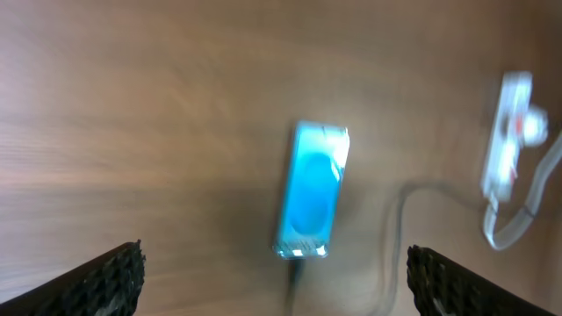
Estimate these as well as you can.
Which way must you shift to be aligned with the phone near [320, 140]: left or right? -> From the hand's current position, the phone near [320, 140] is to the right.
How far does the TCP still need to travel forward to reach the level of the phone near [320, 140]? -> Depth-wise, along the approach, the phone near [320, 140] lies in front of the fingers by 21 centimeters.
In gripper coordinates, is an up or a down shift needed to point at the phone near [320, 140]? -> For pointing at the phone near [320, 140], the required vertical shift in the end effector's frame is down.
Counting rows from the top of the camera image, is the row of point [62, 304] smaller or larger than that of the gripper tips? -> The row number is larger for point [62, 304].
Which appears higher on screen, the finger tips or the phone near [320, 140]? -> The phone near [320, 140] is higher in the picture.
